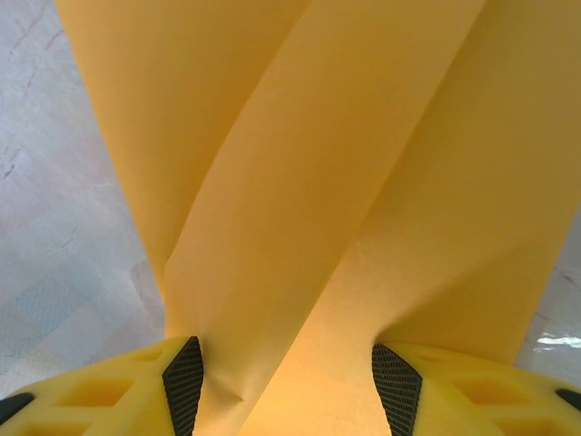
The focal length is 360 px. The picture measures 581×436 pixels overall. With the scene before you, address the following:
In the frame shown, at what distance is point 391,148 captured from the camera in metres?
0.062

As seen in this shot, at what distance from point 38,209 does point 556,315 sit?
0.141 m

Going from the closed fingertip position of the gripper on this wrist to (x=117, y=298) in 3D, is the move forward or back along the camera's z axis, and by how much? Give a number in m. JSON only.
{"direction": "forward", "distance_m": 0.032}

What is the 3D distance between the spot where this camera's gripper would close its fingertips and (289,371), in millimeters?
19

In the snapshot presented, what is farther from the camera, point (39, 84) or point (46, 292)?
point (46, 292)

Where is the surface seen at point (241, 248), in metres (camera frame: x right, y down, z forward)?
(-0.010, 0.007, 0.080)

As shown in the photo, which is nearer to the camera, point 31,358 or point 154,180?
point 154,180

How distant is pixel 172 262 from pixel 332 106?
6.0cm

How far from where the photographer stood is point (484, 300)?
0.071 m

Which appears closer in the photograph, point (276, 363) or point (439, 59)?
point (439, 59)

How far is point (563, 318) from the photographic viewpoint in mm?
67

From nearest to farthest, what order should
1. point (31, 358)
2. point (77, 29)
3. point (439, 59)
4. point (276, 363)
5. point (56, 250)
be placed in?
point (439, 59) → point (77, 29) → point (276, 363) → point (56, 250) → point (31, 358)

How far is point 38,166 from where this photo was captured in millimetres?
103

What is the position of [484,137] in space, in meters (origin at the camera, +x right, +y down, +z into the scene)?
(0.032, -0.013, 0.056)

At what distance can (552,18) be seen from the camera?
0.152 ft

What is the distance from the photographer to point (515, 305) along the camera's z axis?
6.9cm

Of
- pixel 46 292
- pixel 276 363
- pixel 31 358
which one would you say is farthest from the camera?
pixel 31 358

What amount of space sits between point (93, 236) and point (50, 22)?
0.060 m

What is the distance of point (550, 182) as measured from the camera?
56 mm

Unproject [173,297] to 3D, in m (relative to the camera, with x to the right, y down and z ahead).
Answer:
(-0.031, 0.022, 0.099)

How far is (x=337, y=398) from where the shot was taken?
0.350ft

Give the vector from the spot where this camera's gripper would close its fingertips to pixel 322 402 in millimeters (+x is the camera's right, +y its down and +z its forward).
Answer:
(10, 22, 18)

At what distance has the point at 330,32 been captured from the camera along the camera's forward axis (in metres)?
0.056

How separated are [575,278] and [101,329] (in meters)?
0.152

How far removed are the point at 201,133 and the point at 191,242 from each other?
27mm

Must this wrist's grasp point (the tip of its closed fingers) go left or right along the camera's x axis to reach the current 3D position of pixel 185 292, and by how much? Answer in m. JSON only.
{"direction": "left", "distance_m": 0.028}

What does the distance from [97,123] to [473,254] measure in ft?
0.289
